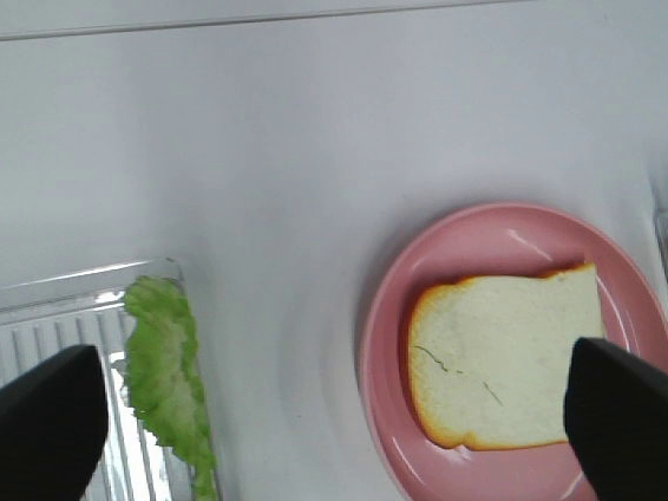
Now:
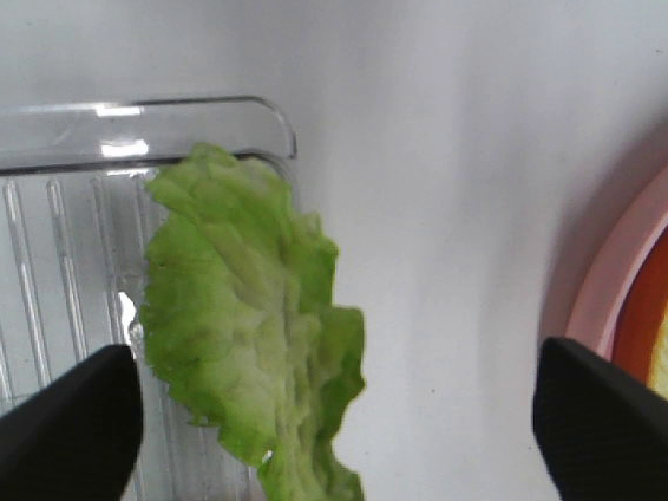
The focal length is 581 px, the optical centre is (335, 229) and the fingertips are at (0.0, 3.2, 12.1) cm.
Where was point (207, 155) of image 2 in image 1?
[141, 278]
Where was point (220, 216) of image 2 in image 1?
[150, 307]
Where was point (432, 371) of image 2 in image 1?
[296, 404]
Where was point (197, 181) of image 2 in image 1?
[140, 291]
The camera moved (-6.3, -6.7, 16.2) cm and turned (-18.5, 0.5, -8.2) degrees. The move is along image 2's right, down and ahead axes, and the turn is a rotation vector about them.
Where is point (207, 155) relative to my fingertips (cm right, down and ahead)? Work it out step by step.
In image 1: (141, 278)
Lens distortion: small
Corrected for the turn = (141, 278) rotated by (18.5, -0.5, 8.2) degrees = (137, 58)
Shift in y = 58 − 155 = -97 px
Pixels from centre = 58 − 229 = -171 px
Depth = (focal length × move down − pixels from centre × move ahead) / shift = (581 × (-6.7) − (-171) × 16.2) / (-97) = (-3892.7 − (-2770.2)) / (-97) = -1122.5 / (-97) = 11.6 cm
Right of the camera = (x − centre x) × depth / focal length = (207 − 335) × 11.6 / 581 = -2.6 cm
Down from the camera = (y − centre y) × depth / focal length = (155 − 229) × 11.6 / 581 = -1.5 cm
Offset = (right, down, depth) − fingertips = (-2.6, -1.5, 11.6) − (0.0, 3.2, 12.1) = (-2.6, -4.7, -0.5) cm
Would closing now pinch that exact spot? no
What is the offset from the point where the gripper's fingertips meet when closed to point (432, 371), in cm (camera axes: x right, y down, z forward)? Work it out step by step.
In image 1: (296, 404)
Lens distortion: small
Corrected for the turn = (296, 404) rotated by (18.5, -0.5, 8.2) degrees = (282, 205)
Shift in y = 205 − 371 = -166 px
Pixels from centre = 205 − 229 = -24 px
Depth = (focal length × move down − pixels from centre × move ahead) / shift = (581 × (-6.7) − (-24) × 16.2) / (-166) = (-3892.7 − (-388.8)) / (-166) = -3503.9 / (-166) = 21.1 cm
Right of the camera = (x − centre x) × depth / focal length = (432 − 335) × 21.1 / 581 = 3.5 cm
Down from the camera = (y − centre y) × depth / focal length = (371 − 229) × 21.1 / 581 = 5.2 cm
Offset = (right, down, depth) − fingertips = (3.5, 5.2, 21.1) − (0.0, 3.2, 12.1) = (3.5, 2.0, 9.0) cm
Would closing now pinch that exact spot? no
